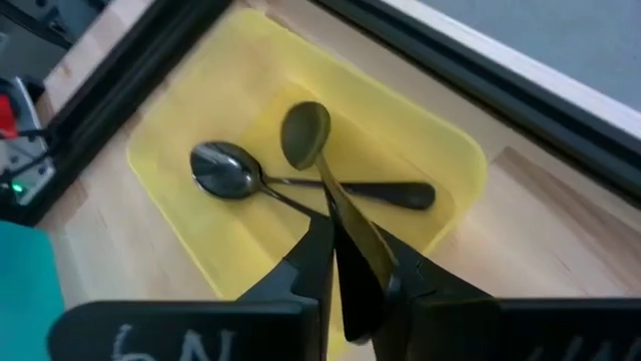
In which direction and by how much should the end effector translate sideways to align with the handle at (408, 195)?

4.2cm right

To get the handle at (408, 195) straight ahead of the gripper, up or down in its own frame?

down

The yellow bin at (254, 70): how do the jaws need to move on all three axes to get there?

5.9cm left, 4.5cm up and 16.3cm forward

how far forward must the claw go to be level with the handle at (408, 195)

8.2cm

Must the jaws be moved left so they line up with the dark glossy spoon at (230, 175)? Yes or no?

yes

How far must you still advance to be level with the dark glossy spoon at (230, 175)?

12.0cm

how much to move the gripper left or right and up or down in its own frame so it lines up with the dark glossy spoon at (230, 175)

7.3cm left and 2.4cm down

